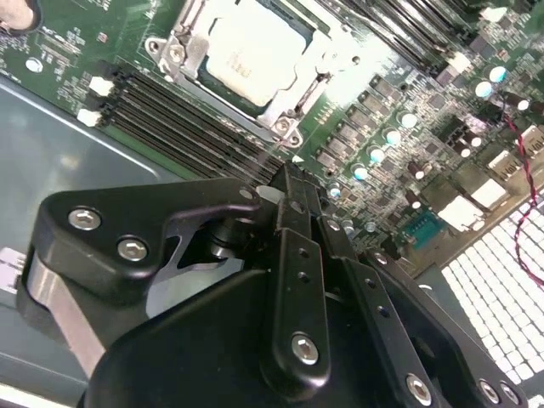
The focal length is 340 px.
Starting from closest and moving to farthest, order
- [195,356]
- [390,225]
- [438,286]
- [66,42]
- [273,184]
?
[195,356] < [273,184] < [66,42] < [438,286] < [390,225]

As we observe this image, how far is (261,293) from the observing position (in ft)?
0.263

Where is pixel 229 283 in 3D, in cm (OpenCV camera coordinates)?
(-1.0, 1.9, 8.0)

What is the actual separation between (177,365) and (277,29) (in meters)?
0.161

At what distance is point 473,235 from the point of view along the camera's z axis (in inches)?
7.90

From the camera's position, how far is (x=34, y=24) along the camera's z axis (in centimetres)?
17.4

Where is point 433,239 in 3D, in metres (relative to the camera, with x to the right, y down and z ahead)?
(0.109, 0.025, 0.226)

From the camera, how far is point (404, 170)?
21.6 centimetres

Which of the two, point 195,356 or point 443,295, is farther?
point 443,295

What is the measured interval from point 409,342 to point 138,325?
0.193 feet

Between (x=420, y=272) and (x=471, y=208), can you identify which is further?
(x=420, y=272)

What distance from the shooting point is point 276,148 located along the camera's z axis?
20.9cm

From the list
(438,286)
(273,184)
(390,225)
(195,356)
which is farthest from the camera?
(390,225)

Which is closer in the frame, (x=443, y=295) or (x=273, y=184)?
(x=273, y=184)

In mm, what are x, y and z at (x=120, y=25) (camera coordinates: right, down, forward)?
(-79, -93, 176)

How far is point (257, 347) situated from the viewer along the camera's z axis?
0.216 ft

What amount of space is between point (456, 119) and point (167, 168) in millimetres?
178

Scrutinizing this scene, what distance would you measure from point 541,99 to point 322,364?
0.214 m

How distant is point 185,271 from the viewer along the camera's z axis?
100 millimetres

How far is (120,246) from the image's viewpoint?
0.224 feet

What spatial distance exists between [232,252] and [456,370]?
0.069m

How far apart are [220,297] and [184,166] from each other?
6.07 inches

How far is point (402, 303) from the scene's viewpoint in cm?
10.1
